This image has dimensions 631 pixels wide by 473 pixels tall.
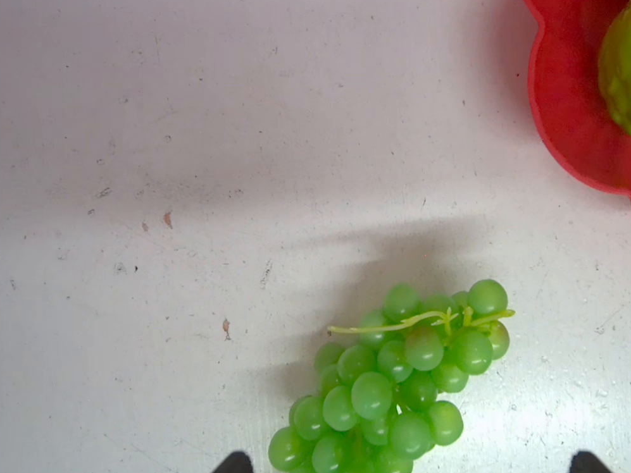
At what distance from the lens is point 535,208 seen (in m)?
0.229

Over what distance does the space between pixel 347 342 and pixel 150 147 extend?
14.6 cm

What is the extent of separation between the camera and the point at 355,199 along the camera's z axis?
0.794ft

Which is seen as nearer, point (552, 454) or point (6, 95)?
point (552, 454)

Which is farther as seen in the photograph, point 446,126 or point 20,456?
point 20,456

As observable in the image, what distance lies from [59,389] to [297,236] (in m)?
0.147

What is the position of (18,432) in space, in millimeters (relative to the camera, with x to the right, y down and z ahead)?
(-152, 97, 266)

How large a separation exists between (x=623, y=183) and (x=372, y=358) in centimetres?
14.9

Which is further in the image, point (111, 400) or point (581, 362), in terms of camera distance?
point (111, 400)

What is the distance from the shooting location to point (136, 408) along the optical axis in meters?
0.258

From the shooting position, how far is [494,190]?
23.2 centimetres

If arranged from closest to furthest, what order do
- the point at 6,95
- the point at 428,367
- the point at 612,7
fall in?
the point at 428,367 → the point at 612,7 → the point at 6,95

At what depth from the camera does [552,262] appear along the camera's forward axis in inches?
8.98

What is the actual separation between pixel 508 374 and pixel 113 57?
0.900 ft

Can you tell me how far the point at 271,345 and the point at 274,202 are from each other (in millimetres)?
75

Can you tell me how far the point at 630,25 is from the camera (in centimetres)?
17.6

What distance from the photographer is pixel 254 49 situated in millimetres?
248

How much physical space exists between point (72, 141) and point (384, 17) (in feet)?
0.588

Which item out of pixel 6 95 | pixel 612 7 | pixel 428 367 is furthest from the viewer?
pixel 6 95

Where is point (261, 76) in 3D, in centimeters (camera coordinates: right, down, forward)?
(-2.7, -8.3, 24.8)

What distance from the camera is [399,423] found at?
17.9 centimetres

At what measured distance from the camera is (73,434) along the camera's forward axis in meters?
0.262

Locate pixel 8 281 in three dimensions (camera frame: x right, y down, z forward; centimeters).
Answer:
(-15.5, 2.2, 26.5)
